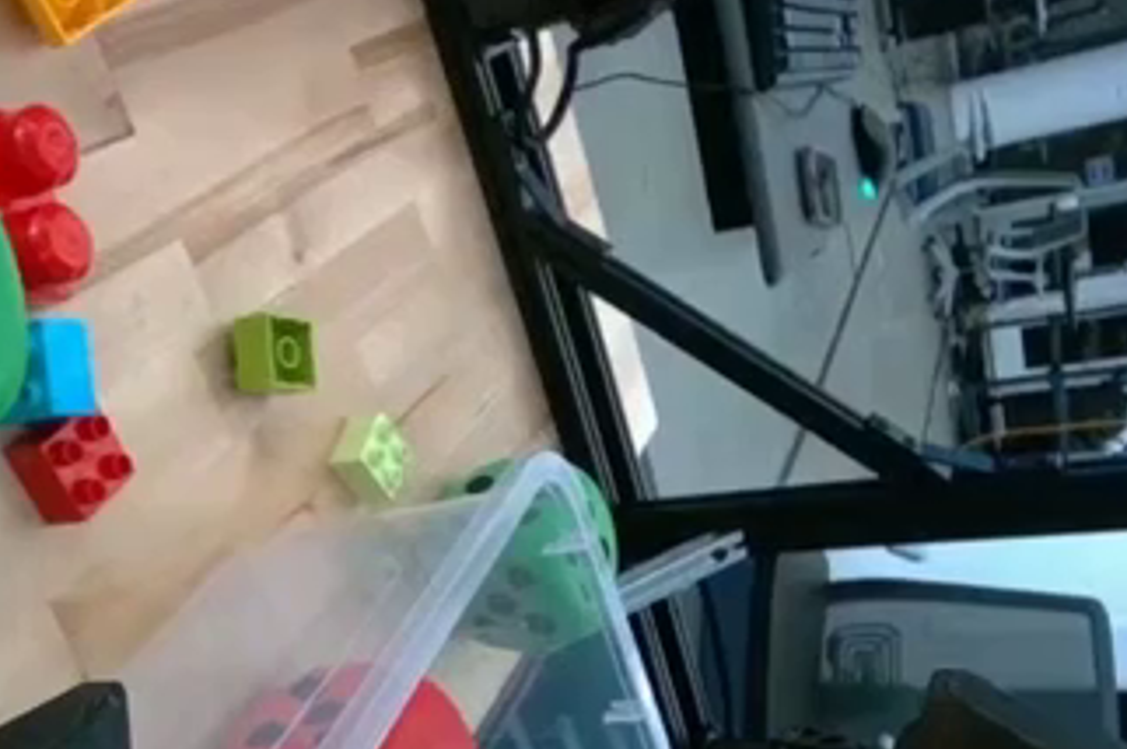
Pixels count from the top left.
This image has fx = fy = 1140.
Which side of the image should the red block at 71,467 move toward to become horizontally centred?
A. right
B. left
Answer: A.
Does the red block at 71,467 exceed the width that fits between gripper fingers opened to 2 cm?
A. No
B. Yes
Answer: B.
